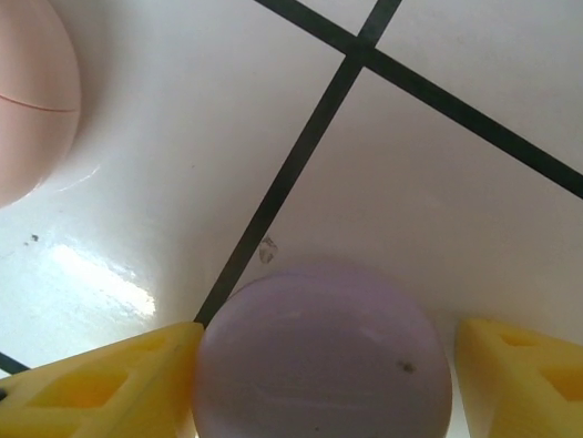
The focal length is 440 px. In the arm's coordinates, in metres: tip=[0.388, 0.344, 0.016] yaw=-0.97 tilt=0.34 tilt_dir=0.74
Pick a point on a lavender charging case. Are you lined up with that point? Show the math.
Lavender charging case: pixel (324, 360)
Spot straight below the gripper: (330, 343)
Offset right in the picture ≈ 0.000 m
Offset up in the picture ≈ 0.006 m, ignoring height (the point only appears below the landing spot because of the viewpoint)
Picture right, in the arm's axes = (cos(yaw), sin(yaw)) = (cos(-0.97), sin(-0.97)) = (0.565, -0.825)
Picture up, in the arm's axes = (-sin(yaw), cos(yaw)) = (0.825, 0.565)
Move = offset right × picture right + offset up × picture up = 0.000 × (0.565, -0.825) + 0.006 × (0.825, 0.565) = (0.005, 0.003) m
Target = tip + move = (0.388, 0.344) + (0.005, 0.003) = (0.393, 0.347) m
Distance to move = √(0.005² + 0.003²) = 0.006 m
Lined up (within 0.02 m)? 0.006 < 0.02, so yes
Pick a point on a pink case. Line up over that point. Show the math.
Pink case: pixel (11, 100)
Spot straight below the gripper: (330, 343)
Offset right in the picture ≈ -0.052 m
Offset up in the picture ≈ 0.051 m
Picture right, in the arm's axes = (cos(yaw), sin(yaw)) = (cos(-0.97), sin(-0.97)) = (0.565, -0.825)
Picture up, in the arm's axes = (-sin(yaw), cos(yaw)) = (0.825, 0.565)
Move = offset right × picture right + offset up × picture up = -0.052 × (0.565, -0.825) + 0.051 × (0.825, 0.565) = (0.013, 0.072) m
Target = tip + move = (0.388, 0.344) + (0.013, 0.072) = (0.401, 0.416) m
Distance to move = √(0.013² + 0.072²) = 0.073 m
Lined up before the move (within 0.02 m)? 0.073 ≥ 0.02, so no
